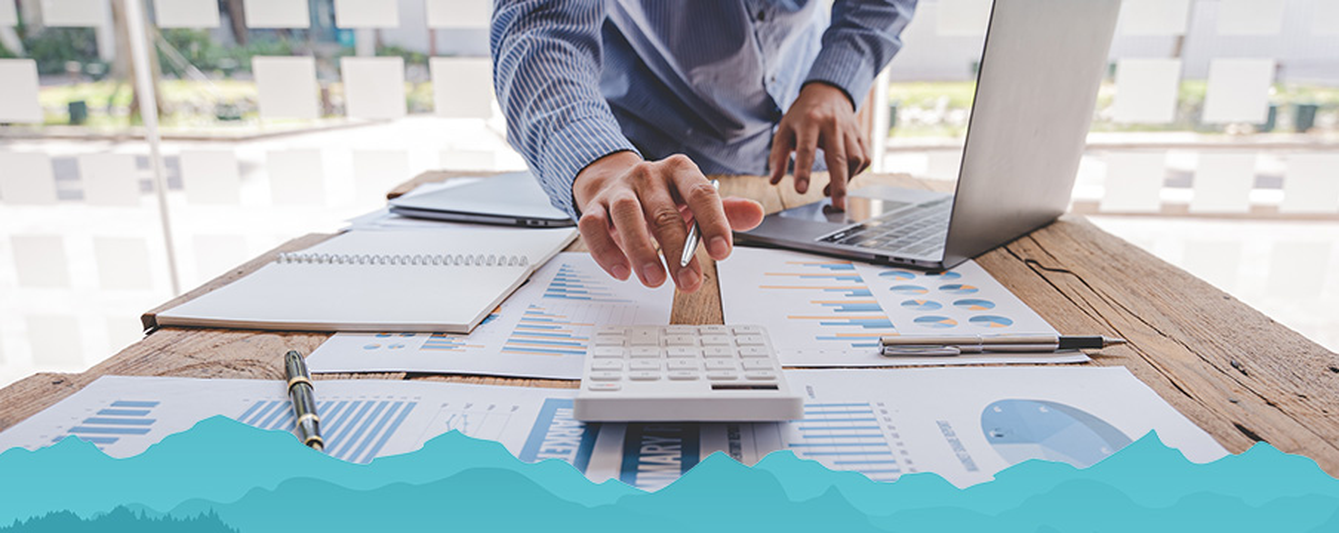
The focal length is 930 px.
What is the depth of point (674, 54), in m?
0.93
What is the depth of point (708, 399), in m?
0.41
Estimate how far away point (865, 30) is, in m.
0.96
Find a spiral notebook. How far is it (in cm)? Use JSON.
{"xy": [379, 282], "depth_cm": 60.7}
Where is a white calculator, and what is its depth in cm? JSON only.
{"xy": [683, 376], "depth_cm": 43.0}
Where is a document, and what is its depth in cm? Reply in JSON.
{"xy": [514, 329], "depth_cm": 53.5}
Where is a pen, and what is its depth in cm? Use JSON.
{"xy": [990, 345], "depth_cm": 50.2}
